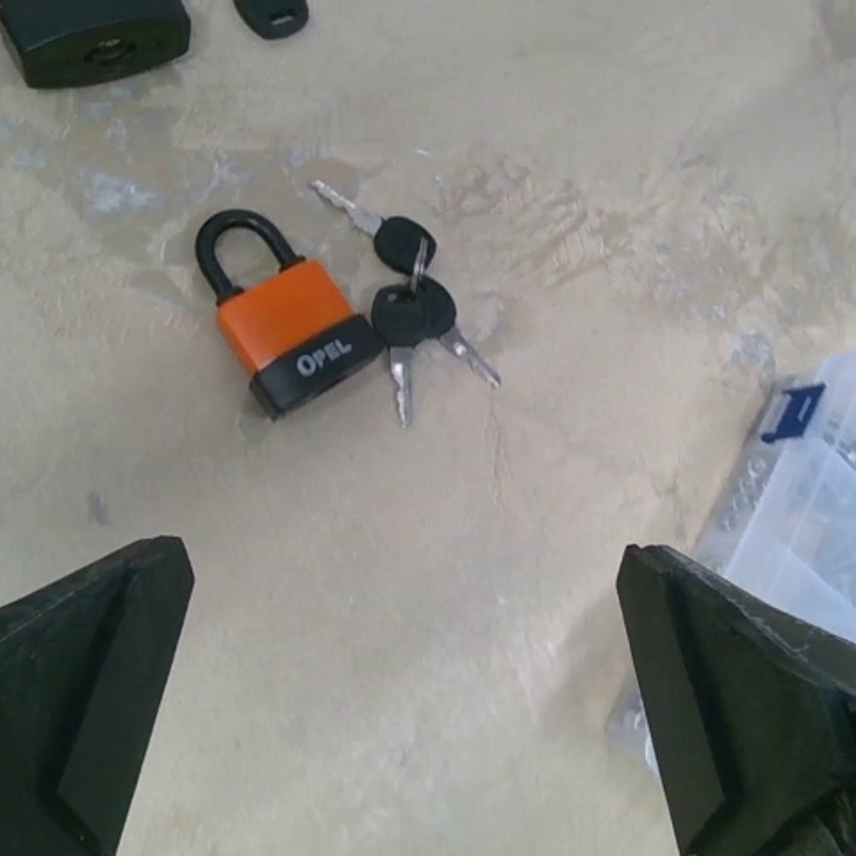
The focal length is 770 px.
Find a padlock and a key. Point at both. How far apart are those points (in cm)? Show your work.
Padlock: pixel (296, 334), depth ~ 26.1 cm
Key: pixel (396, 232), depth ~ 30.0 cm
Offset across the image ~ 5.5 cm
Depth offset = 30.0 - 26.1 = 3.9 cm
Total distance = sqrt(offset across the image**2 + depth offset**2) = sqrt(5.5**2 + 3.9**2) = 6.7 cm
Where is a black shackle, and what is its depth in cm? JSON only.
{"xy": [234, 218], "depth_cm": 27.1}
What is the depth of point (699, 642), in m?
0.107
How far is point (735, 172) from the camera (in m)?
0.385
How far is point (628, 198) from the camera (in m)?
0.355
